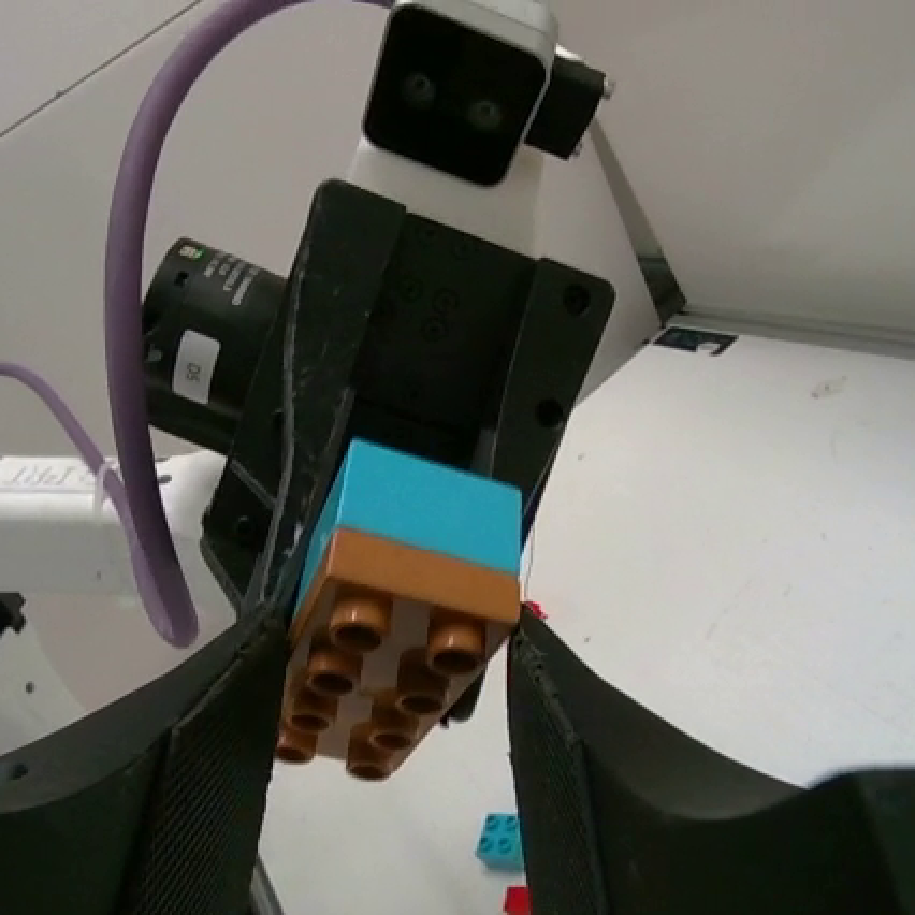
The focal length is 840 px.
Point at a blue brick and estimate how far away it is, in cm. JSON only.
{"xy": [499, 847], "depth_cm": 57.0}
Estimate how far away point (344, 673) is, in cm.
14.0
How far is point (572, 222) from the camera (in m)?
0.974
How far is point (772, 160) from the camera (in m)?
0.759
